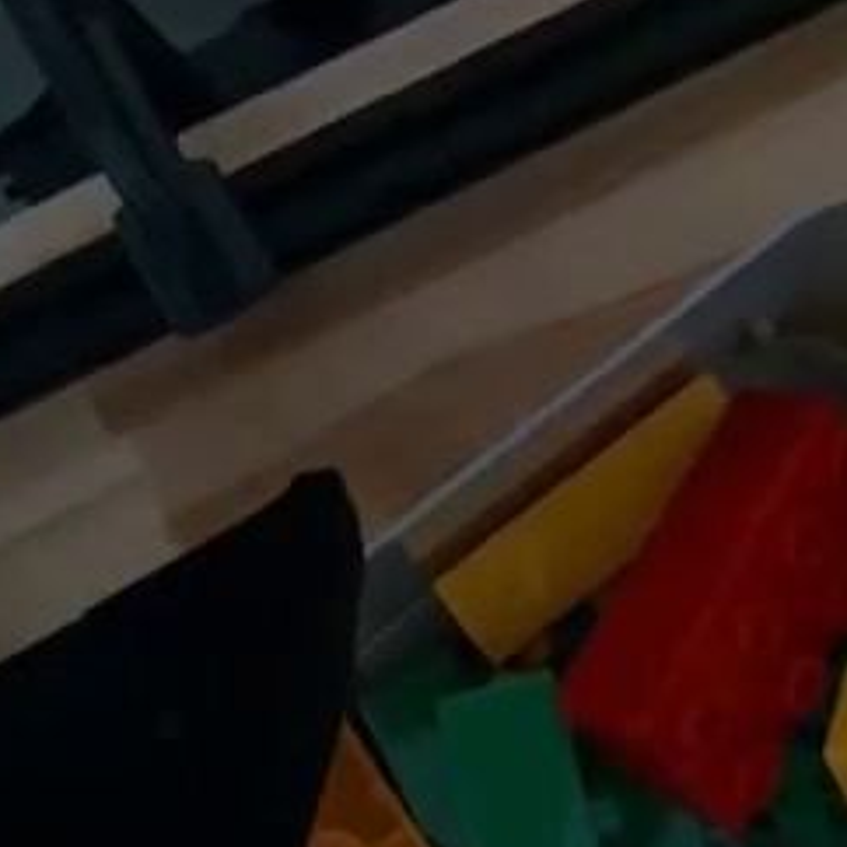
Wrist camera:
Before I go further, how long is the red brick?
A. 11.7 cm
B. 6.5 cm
B
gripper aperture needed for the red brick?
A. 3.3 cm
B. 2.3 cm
A
